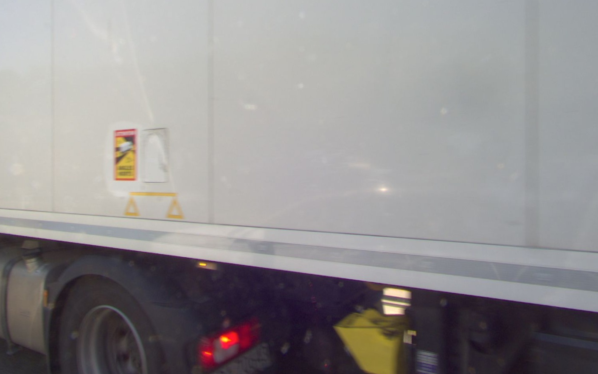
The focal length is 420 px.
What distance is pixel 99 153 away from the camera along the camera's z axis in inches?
85.1

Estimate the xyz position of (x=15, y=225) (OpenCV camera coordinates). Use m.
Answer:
(-1.70, 0.22, 2.46)

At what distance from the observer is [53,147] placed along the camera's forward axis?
2.34 metres

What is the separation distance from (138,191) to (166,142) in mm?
289

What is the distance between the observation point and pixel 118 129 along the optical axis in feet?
6.82

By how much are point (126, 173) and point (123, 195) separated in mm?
104

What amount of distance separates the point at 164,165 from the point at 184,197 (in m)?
0.18

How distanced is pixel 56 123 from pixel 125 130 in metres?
0.60

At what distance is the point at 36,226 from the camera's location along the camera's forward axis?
233 centimetres

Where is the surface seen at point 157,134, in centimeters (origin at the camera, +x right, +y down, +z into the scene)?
(-68, -24, 196)

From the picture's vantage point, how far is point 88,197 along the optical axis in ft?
7.17

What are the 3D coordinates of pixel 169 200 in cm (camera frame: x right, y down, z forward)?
(-60, 6, 192)

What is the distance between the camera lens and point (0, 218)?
266 centimetres

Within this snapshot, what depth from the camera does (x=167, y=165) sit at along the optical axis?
75.4 inches

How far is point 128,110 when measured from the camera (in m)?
2.05

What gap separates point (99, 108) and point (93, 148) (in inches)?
8.2

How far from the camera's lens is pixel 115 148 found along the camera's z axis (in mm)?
2096
